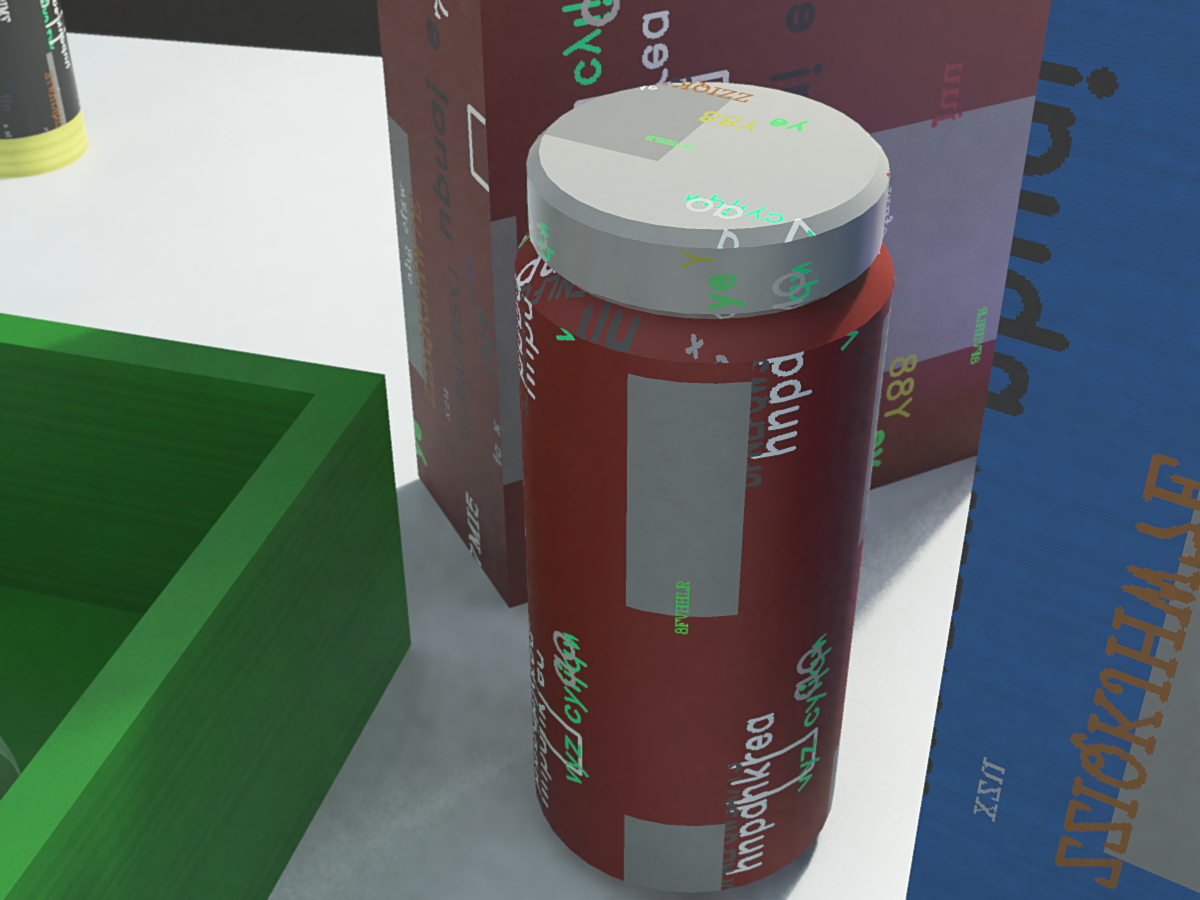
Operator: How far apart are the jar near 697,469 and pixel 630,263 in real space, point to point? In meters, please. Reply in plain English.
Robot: Close to 0.036 m.
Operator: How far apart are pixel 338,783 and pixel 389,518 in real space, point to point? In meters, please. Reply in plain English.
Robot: Close to 0.057 m.
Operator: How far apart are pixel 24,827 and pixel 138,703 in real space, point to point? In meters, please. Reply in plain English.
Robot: Close to 0.028 m.
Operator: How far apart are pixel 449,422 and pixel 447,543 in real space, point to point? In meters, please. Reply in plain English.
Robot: Close to 0.035 m.
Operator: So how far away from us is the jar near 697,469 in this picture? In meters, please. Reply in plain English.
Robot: Estimated at 0.254 m.
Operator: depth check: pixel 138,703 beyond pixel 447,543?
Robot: Nope
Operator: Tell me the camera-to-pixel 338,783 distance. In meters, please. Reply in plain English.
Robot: Around 0.344 m.
